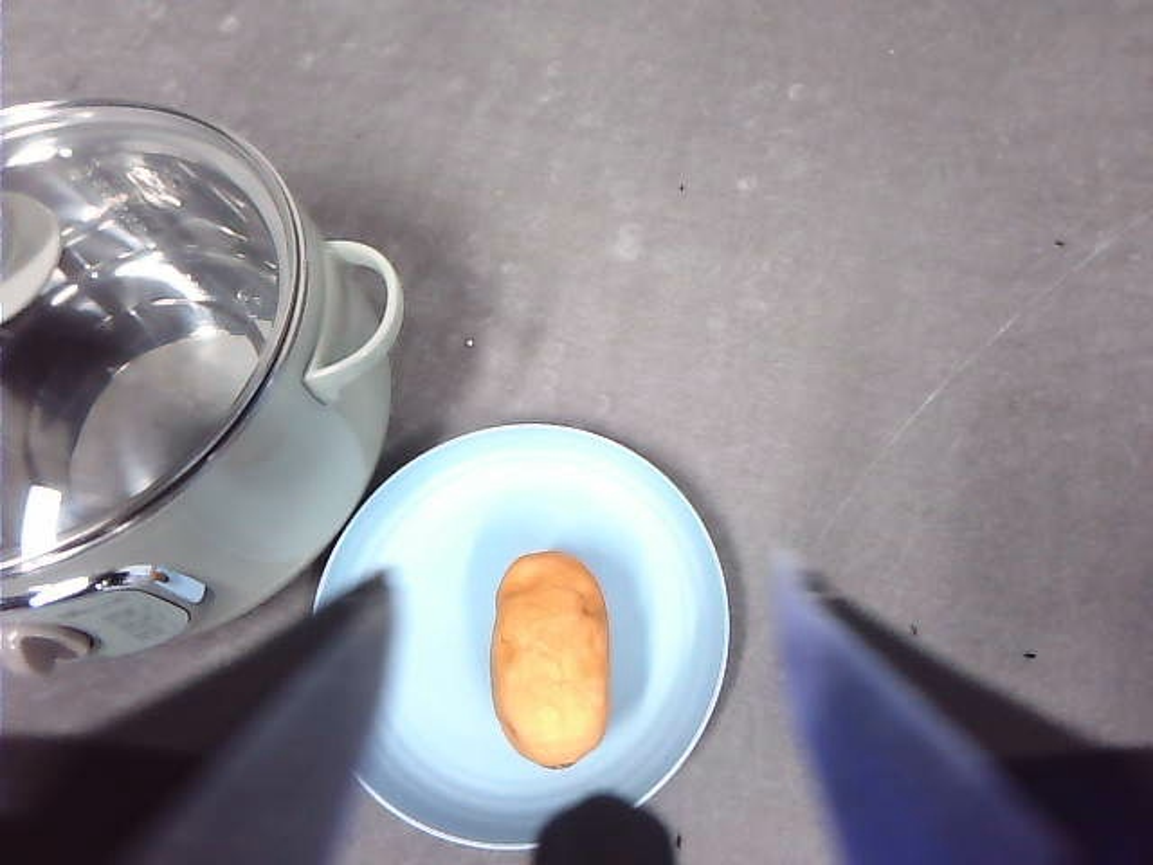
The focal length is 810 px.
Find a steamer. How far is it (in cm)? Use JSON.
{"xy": [272, 489], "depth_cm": 34.3}
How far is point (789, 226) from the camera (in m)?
0.497
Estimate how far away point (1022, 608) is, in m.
0.395
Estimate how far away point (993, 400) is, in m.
0.440
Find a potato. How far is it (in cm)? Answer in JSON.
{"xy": [553, 655], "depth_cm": 34.5}
